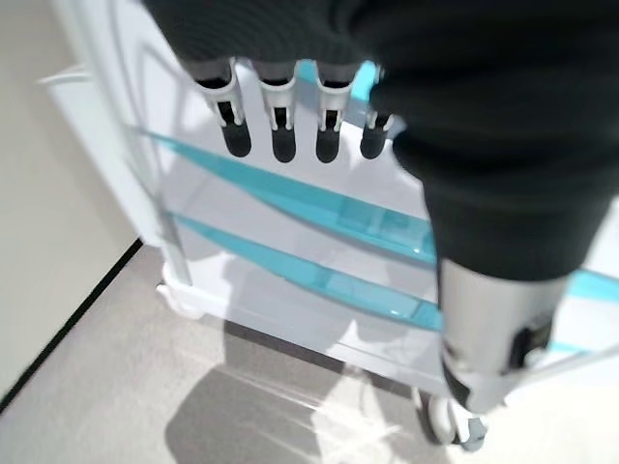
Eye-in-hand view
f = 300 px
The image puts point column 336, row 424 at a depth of five hundred eighty-four millimetres.
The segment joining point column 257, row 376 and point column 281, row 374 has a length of fifty millimetres.
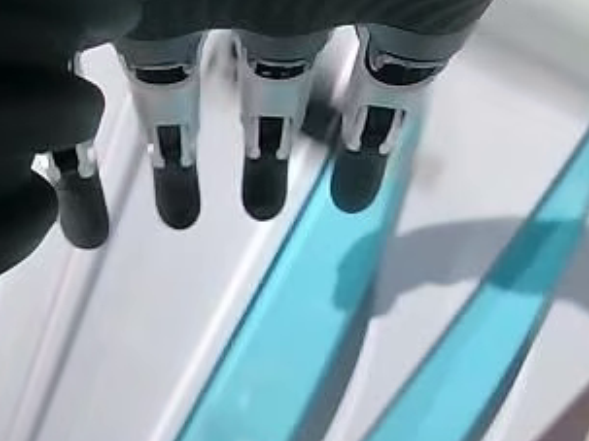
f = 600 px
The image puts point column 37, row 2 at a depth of fifty-one millimetres.
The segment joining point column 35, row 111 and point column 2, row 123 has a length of four millimetres.
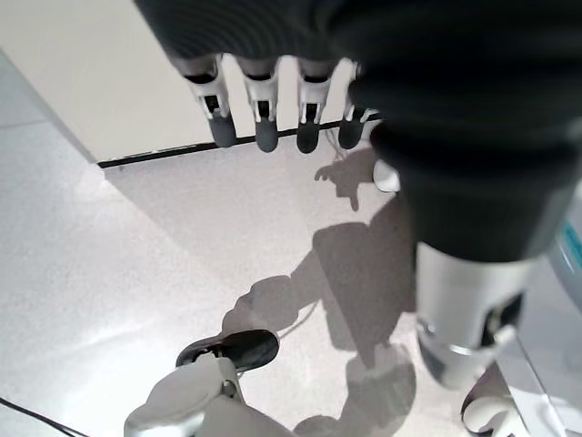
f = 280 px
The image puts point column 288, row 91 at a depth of six hundred one millimetres.
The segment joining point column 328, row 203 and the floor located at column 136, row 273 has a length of four hundred sixty-five millimetres.
